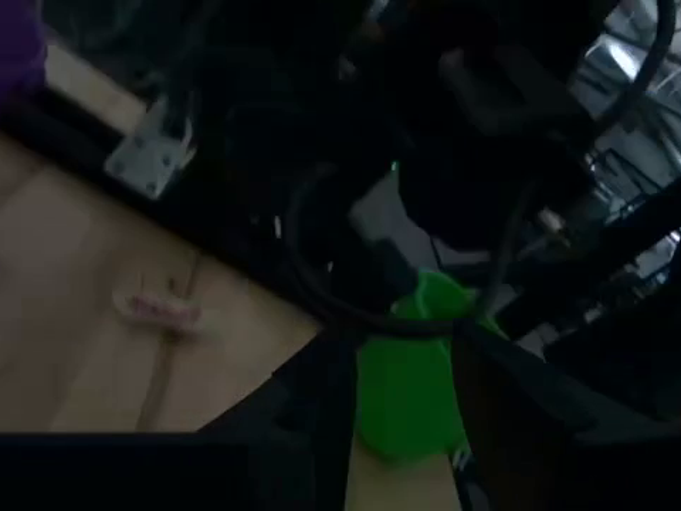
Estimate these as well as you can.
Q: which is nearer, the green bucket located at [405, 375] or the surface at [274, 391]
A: The surface at [274, 391]
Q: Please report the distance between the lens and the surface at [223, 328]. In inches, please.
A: 15.7in
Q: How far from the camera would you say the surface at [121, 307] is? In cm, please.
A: 34.3cm
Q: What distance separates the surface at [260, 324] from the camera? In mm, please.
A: 435mm
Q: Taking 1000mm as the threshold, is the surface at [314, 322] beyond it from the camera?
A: No
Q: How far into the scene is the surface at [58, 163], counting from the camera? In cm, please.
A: 39.3cm
